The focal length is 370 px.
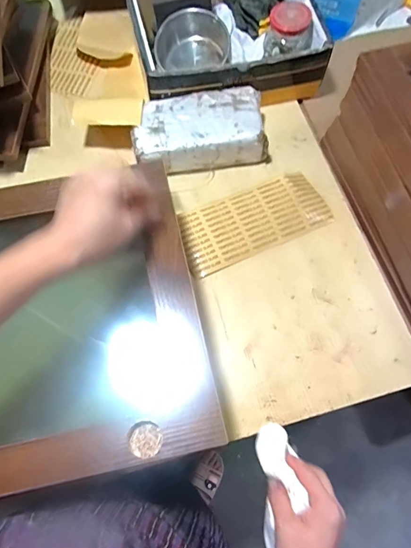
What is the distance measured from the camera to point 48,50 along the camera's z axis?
0.746 metres

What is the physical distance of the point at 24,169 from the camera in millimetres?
653

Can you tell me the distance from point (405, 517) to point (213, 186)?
1.335 meters

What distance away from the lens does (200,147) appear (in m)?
0.610

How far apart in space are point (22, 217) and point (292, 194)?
39.9 cm

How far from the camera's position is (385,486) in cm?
125.5

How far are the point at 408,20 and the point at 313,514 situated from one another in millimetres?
970

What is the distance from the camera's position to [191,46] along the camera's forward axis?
70.7 centimetres

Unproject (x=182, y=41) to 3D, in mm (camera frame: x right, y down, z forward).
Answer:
(-41, -407, 721)

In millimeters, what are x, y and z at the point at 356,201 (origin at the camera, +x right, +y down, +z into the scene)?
(248, -114, 635)

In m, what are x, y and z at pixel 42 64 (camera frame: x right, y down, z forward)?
(-0.296, -0.373, 0.726)

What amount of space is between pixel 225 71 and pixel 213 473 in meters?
1.124

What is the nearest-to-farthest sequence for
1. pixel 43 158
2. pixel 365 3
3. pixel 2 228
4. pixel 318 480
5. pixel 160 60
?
pixel 318 480, pixel 2 228, pixel 43 158, pixel 160 60, pixel 365 3

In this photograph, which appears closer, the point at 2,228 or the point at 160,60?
the point at 2,228

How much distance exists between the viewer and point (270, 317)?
547 millimetres

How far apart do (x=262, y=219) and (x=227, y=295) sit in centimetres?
13.6

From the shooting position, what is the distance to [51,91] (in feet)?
2.363

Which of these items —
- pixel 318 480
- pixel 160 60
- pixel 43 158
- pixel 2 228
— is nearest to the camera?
pixel 318 480

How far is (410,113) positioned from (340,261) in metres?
0.206

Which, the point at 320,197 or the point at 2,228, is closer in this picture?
the point at 2,228

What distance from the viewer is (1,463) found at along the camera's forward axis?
0.333 meters

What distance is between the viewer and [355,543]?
1220 mm

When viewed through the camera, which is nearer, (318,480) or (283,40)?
(318,480)
